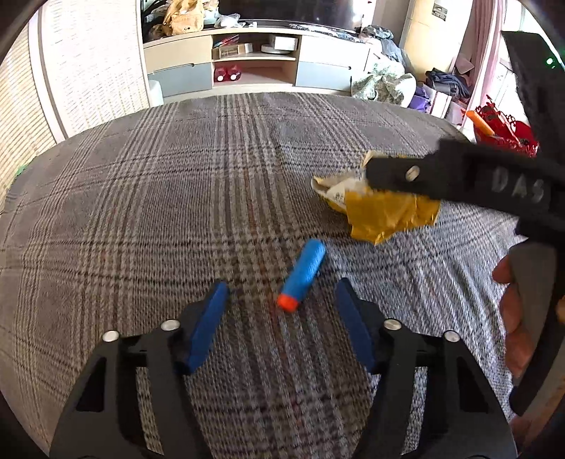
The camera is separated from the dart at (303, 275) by 0.121 m.
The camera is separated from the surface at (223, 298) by 0.107 m.
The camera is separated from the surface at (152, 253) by 0.129 m.
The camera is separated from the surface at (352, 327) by 0.086 m.
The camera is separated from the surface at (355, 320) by 0.086 m.
